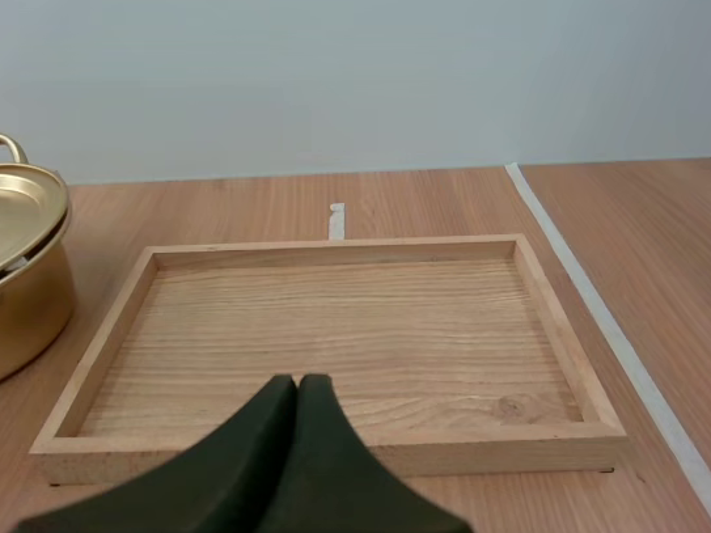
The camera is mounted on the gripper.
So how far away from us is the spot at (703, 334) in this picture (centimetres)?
29.4
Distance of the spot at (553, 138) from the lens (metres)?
0.461
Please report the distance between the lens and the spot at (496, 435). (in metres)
0.221
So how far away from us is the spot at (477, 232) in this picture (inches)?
15.3
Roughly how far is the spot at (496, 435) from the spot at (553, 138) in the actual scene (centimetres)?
33.0
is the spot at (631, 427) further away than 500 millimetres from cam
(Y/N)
N.
